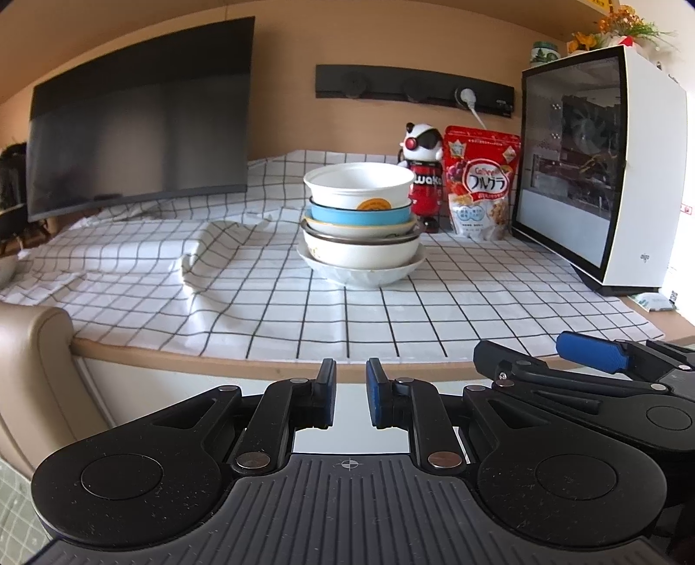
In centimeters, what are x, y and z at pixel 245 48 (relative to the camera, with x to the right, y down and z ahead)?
(-22.7, -52.1, 54.9)

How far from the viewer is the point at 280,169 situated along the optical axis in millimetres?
743

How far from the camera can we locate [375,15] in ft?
1.967

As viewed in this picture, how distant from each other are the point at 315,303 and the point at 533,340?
0.878 feet

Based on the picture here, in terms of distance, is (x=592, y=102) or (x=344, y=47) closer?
(x=592, y=102)

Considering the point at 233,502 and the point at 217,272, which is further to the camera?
the point at 217,272

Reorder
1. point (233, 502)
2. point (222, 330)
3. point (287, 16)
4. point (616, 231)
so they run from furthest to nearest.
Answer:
point (287, 16), point (616, 231), point (222, 330), point (233, 502)

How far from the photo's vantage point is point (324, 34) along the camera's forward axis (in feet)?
2.037

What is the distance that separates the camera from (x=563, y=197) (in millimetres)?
538

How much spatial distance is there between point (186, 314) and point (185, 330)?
3.8cm

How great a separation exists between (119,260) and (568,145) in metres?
0.893

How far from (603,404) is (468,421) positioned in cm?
4.8

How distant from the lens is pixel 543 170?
0.601 m

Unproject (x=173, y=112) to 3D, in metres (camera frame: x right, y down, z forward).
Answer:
(-0.398, -0.394, 0.584)

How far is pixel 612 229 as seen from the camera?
1.288ft

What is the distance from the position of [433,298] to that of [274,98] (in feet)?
2.019

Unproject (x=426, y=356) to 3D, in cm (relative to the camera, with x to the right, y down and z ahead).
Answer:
(7.6, 6.8, 30.9)

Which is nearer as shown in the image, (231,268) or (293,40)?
(231,268)

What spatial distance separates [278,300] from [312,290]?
0.163 feet

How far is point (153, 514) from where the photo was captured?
0.039 m

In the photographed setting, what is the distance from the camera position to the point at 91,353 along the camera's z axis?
291 mm

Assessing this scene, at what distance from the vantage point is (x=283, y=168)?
0.745 meters

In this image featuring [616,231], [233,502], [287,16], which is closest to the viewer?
[233,502]
